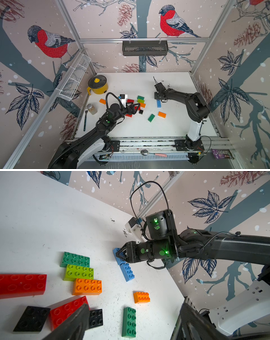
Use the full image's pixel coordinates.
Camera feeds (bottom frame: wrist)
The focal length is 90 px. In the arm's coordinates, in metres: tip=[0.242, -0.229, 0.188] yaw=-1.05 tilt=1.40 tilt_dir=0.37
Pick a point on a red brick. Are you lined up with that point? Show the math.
Red brick: pixel (68, 309)
Where the gripper would land if lowered straight down: (72, 339)
Gap right in the picture ≈ -0.032 m
Gap up in the picture ≈ 0.035 m
Picture right, in the arm's axes = (cos(yaw), sin(yaw)) = (cos(-1.05), sin(-1.05)) = (0.498, -0.867)
Picture up, in the arm's axes = (-sin(yaw), cos(yaw)) = (0.867, 0.498)
Move = gap right * picture right + gap up * picture up = -0.032 * (0.498, -0.867) + 0.035 * (0.867, 0.498) = (0.014, 0.045) m
Goal = tip + move = (0.242, -0.229) + (0.014, 0.045) = (0.256, -0.184) m
Distance to move = sqrt(0.014^2 + 0.045^2) = 0.047 m
Lined up (within 0.02 m)? 0.047 >= 0.02, so no
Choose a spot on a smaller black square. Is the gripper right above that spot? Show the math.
Smaller black square: pixel (96, 318)
Where the gripper would land if lowered straight down: (72, 339)
Gap right in the picture ≈ 0.026 m
Gap up in the picture ≈ 0.033 m
Picture right, in the arm's axes = (cos(yaw), sin(yaw)) = (cos(-1.05), sin(-1.05)) = (0.498, -0.867)
Picture up, in the arm's axes = (-sin(yaw), cos(yaw)) = (0.867, 0.498)
Move = gap right * picture right + gap up * picture up = 0.026 * (0.498, -0.867) + 0.033 * (0.867, 0.498) = (0.042, -0.006) m
Goal = tip + move = (0.242, -0.229) + (0.042, -0.006) = (0.284, -0.235) m
Distance to move = sqrt(0.042^2 + (-0.006)^2) = 0.042 m
Lined up (within 0.02 m)? 0.042 >= 0.02, so no
